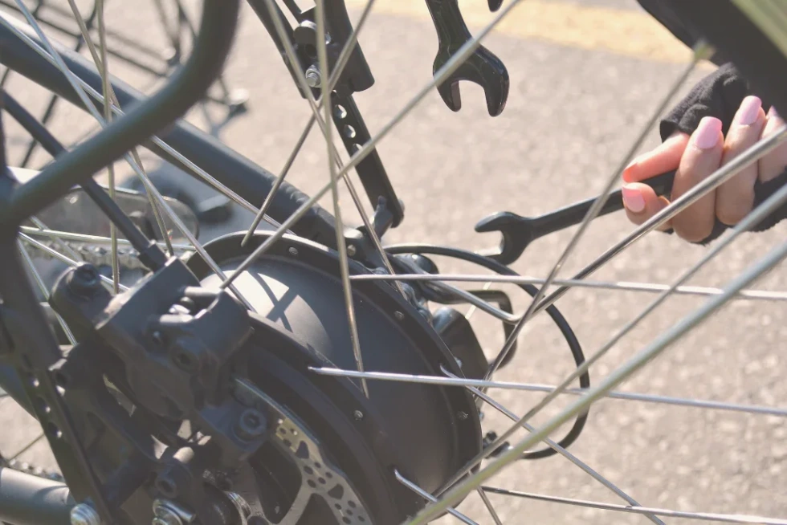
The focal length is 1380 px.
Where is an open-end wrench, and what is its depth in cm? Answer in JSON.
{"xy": [552, 221], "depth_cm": 71.1}
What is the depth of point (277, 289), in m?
0.648
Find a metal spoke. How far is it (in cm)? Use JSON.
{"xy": [597, 207], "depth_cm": 57.3}
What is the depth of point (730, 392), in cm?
97.8
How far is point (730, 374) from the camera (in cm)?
99.1
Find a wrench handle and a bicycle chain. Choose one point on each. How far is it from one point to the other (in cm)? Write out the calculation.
Wrench handle: at (585, 205), depth ≈ 70.2 cm
Bicycle chain: at (94, 254), depth ≈ 86.8 cm
Difference across the image ≈ 28.6 cm
Depth difference = 86.8 - 70.2 = 16.6 cm
Distance = √(difference across the image² + depth difference²) = √(28.6² + 16.6²) = 33.1 cm
